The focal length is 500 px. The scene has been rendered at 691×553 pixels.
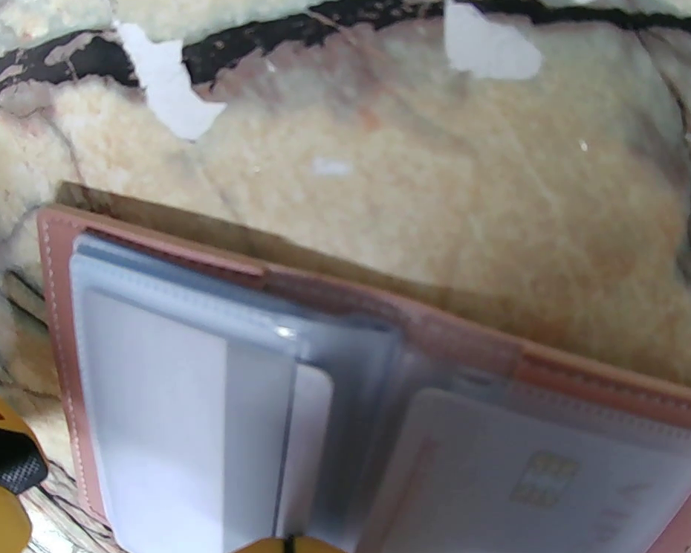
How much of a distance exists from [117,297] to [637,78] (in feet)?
0.32

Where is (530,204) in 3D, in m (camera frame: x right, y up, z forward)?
(0.028, 0.011, 0.071)

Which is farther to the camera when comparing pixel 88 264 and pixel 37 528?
pixel 37 528

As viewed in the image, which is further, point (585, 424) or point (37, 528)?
point (37, 528)

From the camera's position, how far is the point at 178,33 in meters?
0.08

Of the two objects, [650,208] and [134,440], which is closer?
[650,208]

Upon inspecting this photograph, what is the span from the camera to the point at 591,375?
0.225 feet

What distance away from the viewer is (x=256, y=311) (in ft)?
0.26

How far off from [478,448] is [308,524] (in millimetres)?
38

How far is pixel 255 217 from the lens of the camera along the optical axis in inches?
3.38

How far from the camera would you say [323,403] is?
0.08 m

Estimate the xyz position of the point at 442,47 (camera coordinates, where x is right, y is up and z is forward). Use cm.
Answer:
(1.5, 3.4, 6.7)

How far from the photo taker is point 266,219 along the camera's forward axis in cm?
8.5

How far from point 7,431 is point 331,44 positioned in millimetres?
117

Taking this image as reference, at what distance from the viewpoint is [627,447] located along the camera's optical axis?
0.07m

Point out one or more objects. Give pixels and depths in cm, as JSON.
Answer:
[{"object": "white credit card", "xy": [160, 423], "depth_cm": 9.7}, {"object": "chip", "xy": [547, 482], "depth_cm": 7.3}, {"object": "pink card holder", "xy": [61, 334], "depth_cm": 10.6}]

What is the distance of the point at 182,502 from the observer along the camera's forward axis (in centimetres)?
10.4

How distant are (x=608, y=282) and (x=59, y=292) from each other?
0.366 ft
